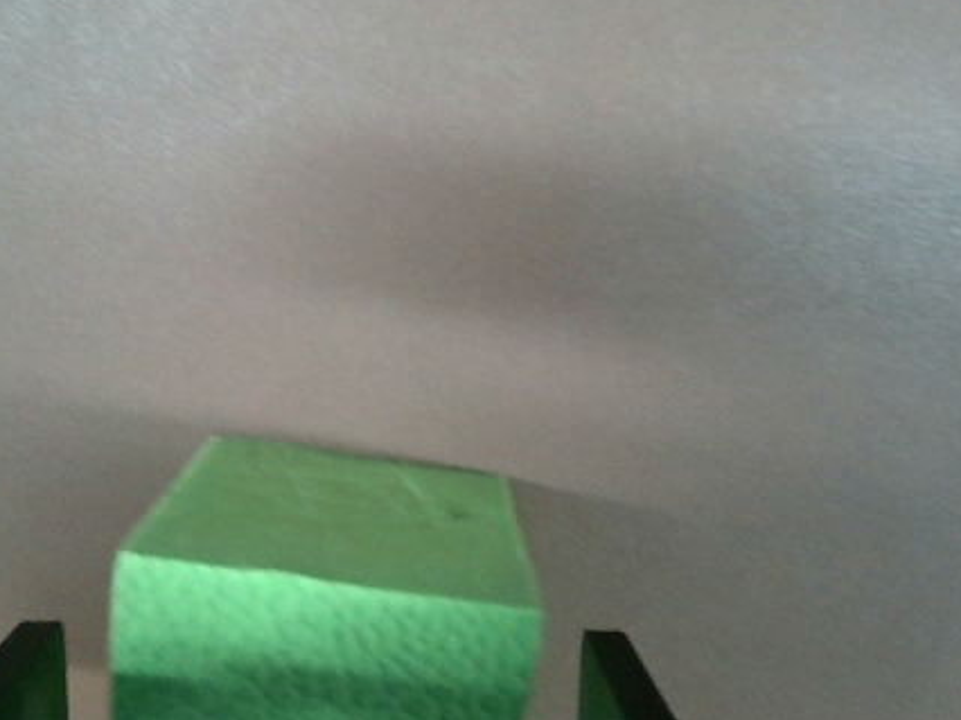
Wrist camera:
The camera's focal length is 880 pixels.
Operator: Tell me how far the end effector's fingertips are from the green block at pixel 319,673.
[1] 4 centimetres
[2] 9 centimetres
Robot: [1]
